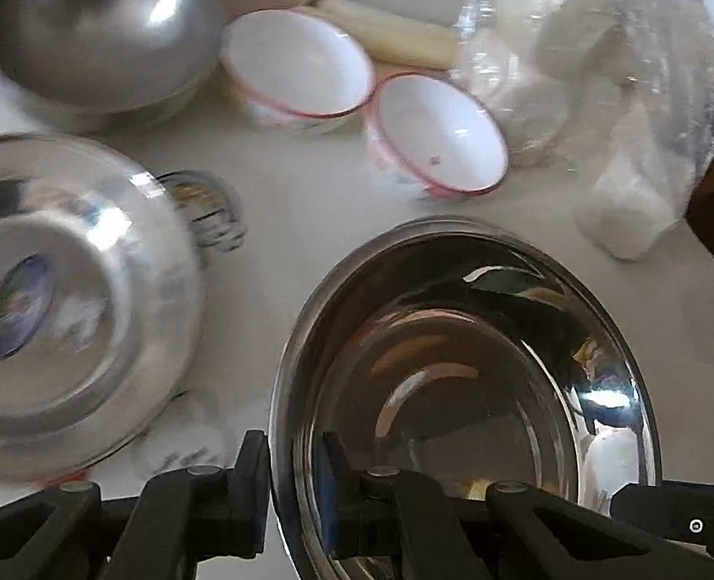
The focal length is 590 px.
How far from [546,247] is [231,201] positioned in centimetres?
20.3

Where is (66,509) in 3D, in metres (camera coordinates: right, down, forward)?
(-0.044, 0.034, 0.078)

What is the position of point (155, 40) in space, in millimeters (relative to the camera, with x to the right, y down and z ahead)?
(-103, -133, 277)

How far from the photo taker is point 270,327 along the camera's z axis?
26.9 cm

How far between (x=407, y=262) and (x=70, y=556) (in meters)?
0.148

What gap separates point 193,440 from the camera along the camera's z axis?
23.2 centimetres

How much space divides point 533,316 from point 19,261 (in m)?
0.218

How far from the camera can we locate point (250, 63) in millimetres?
309

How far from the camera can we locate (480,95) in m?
0.345

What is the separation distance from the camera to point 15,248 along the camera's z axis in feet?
0.762

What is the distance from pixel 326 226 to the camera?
1.006ft

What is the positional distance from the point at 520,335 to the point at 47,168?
0.216 m

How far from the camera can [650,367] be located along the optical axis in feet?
1.183

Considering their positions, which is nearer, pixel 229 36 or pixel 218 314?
pixel 218 314

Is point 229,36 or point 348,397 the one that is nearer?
point 348,397

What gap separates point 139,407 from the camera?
0.211m

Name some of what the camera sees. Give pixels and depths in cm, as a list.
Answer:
- steel bowl (101,34): 26.6 cm
- pale roll (391,30): 37.0 cm

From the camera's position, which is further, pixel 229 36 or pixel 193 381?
pixel 229 36
